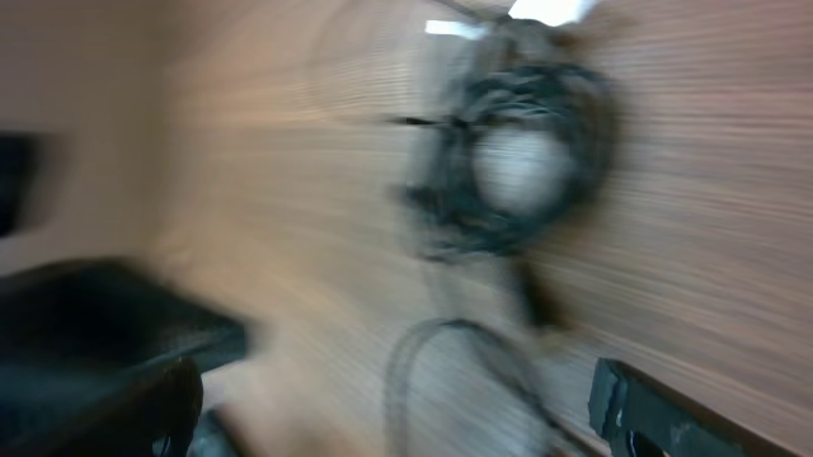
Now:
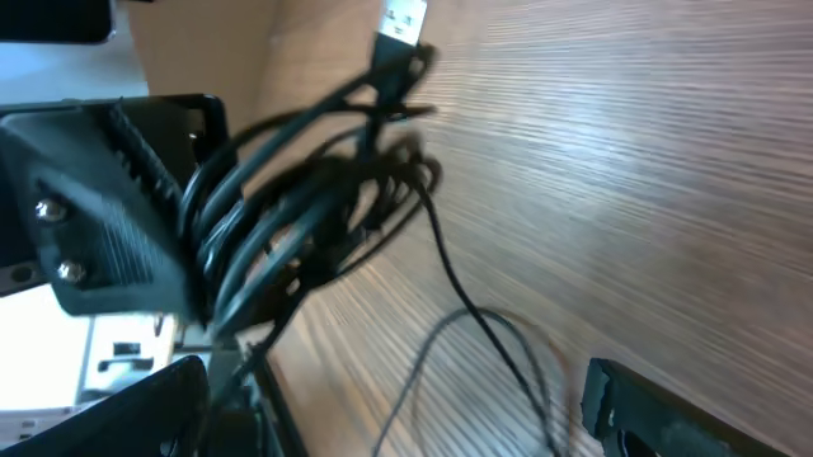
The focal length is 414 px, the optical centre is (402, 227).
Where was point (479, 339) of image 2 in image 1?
[458, 358]
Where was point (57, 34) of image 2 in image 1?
moved
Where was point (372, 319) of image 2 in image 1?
[335, 356]
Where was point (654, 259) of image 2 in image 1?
[635, 236]
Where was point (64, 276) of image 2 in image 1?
out of view
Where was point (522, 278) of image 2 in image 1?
[493, 282]
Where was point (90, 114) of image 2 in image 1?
moved
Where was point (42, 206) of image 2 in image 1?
out of view
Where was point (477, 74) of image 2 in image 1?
[398, 70]
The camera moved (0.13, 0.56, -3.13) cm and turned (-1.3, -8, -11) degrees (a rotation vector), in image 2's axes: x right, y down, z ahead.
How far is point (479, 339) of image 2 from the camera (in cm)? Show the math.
Match in image 1: (458, 358)
Lens distortion: small
Corrected for the turn = (458, 358) rotated by (1.3, 8, 11) degrees = (491, 365)
Parallax in y = 365 − 339 = 26 px
Pixels from centre = 365 − 227 = 138 px
Depth = (focal length × move down − pixels from centre × move ahead) / parallax = (414 × 0.56 − 138 × (-3.13)) / 26 = (231.84 − (-431.94)) / 26 = 663.78 / 26 = 25.5 cm
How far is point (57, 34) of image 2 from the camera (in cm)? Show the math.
Match in image 1: it moved, so can't triangulate
Estimated depth ≈ 12.5 cm
